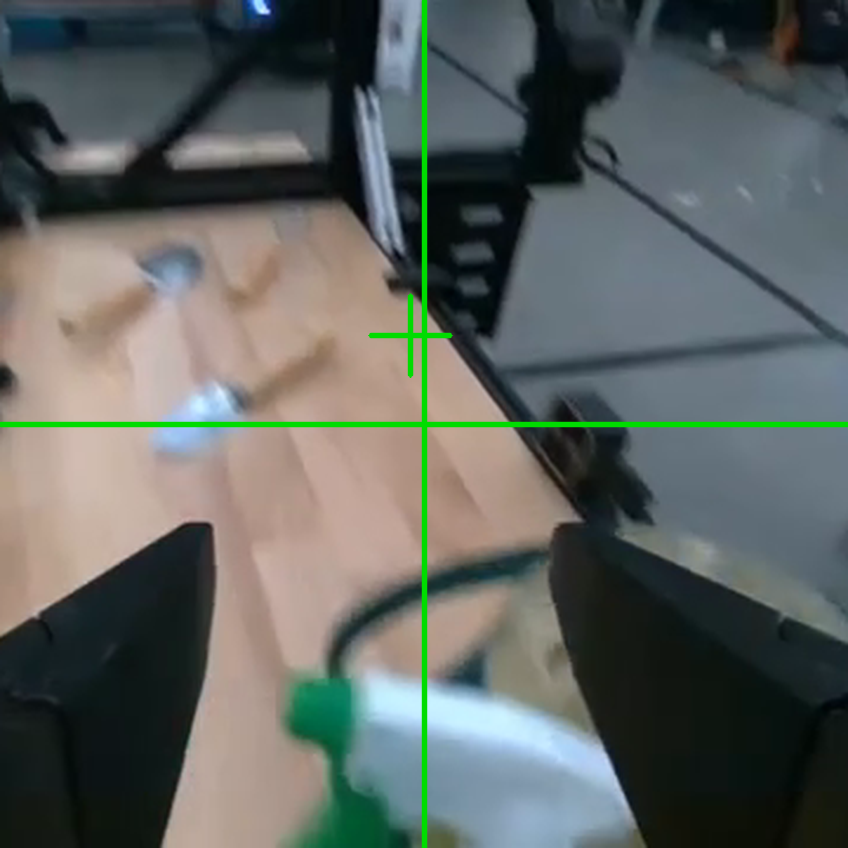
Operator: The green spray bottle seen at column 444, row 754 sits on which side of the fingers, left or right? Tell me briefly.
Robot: right
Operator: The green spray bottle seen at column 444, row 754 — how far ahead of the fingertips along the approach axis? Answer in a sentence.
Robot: The green spray bottle seen at column 444, row 754 is 2.4 centimetres ahead.
